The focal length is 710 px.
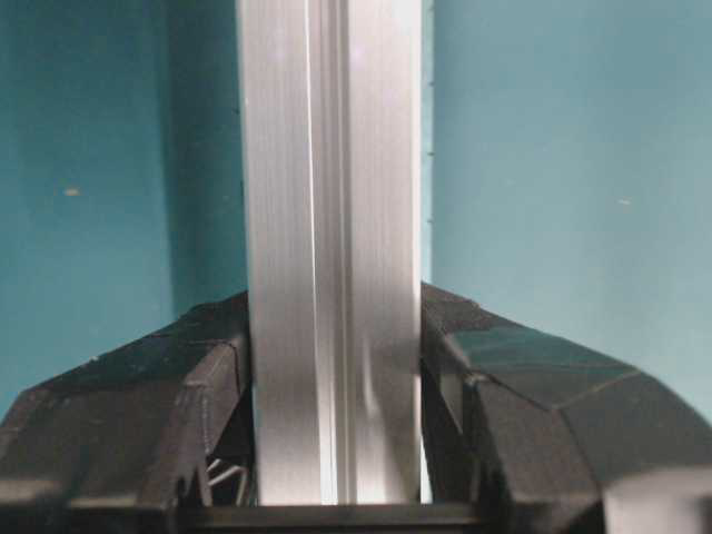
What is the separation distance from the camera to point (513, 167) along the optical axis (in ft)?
0.675

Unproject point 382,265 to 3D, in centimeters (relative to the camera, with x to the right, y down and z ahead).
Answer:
(0.7, 0.0, 12.0)

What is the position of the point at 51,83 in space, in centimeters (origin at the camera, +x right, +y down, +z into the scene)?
(-8.2, -5.0, 19.8)

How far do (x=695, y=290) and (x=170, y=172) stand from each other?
0.159m

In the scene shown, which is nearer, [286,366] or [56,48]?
[286,366]

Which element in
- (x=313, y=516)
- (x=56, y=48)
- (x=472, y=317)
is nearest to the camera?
(x=313, y=516)

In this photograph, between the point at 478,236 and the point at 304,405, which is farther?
the point at 478,236

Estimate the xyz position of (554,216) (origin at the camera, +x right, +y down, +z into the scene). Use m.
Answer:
(0.062, -0.014, 0.209)

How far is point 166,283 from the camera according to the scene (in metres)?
0.209

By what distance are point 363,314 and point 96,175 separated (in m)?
0.116

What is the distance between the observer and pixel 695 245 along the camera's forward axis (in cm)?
20.8

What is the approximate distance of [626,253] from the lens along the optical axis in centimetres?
21.1

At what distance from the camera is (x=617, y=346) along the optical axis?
0.712 feet

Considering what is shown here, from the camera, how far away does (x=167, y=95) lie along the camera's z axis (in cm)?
19.9

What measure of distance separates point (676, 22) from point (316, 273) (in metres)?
0.138

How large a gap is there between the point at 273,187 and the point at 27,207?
0.387ft

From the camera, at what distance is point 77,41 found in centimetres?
19.5

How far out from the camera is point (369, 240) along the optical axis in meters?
0.120

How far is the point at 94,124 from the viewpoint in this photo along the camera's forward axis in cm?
20.0

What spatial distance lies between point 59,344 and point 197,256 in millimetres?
50

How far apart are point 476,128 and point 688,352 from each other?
0.095m

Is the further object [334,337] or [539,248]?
[539,248]

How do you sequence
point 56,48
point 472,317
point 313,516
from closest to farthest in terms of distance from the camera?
1. point 313,516
2. point 472,317
3. point 56,48
